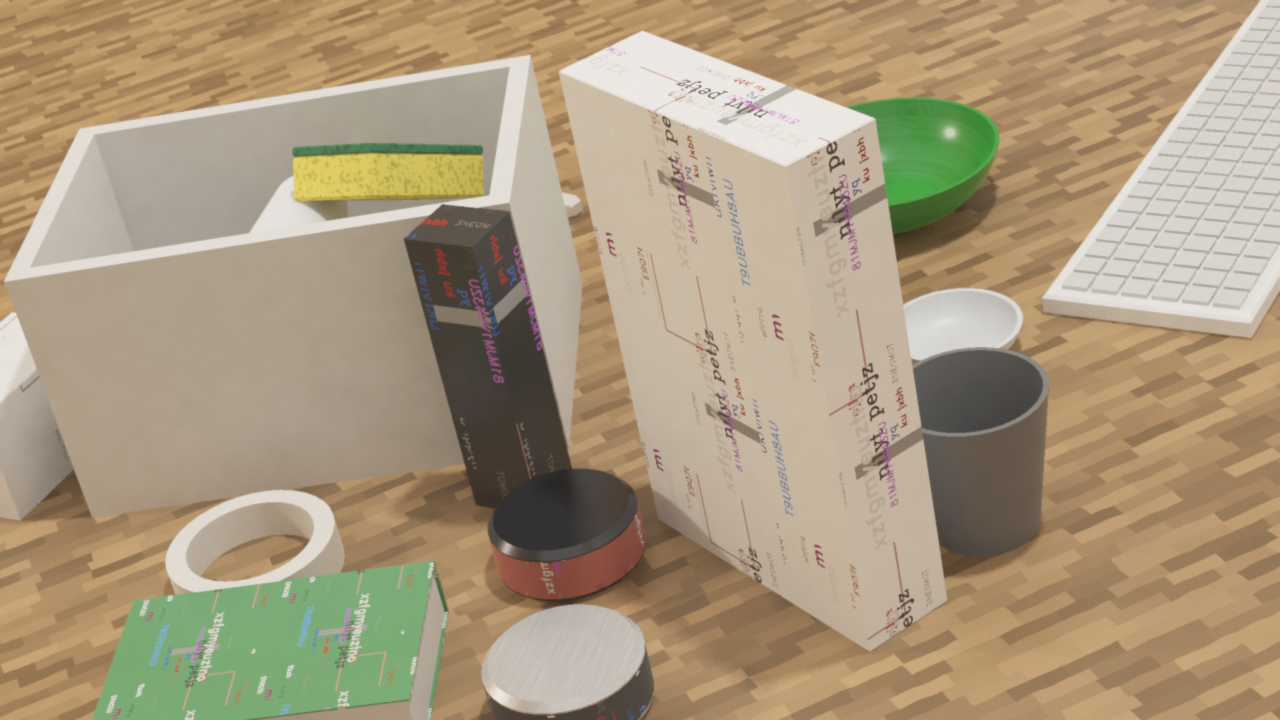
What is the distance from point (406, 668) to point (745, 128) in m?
0.334

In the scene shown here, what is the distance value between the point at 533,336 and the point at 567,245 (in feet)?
0.722

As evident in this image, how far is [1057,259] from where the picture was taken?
4.998ft

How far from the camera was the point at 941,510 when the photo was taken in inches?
49.87

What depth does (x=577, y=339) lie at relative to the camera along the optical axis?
154.7 cm

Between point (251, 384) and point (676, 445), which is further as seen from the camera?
point (251, 384)

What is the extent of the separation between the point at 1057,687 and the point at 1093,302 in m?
0.341

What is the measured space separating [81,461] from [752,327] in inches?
19.30

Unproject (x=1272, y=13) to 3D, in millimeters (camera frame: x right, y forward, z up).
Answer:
(456, 1726, 250)

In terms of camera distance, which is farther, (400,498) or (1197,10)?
(1197,10)

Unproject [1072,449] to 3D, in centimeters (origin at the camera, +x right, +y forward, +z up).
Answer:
(24.3, 134.5, -5.0)

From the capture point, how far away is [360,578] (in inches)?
51.36

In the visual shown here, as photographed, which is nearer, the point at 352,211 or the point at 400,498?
the point at 400,498

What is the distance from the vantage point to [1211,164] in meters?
1.555

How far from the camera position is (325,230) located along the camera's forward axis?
1.368 metres

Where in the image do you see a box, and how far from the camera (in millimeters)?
(487,348), 1329 millimeters

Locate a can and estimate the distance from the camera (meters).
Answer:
(567, 534), 1.304 meters

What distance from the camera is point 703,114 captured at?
3.743ft

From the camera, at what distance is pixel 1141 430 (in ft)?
4.423
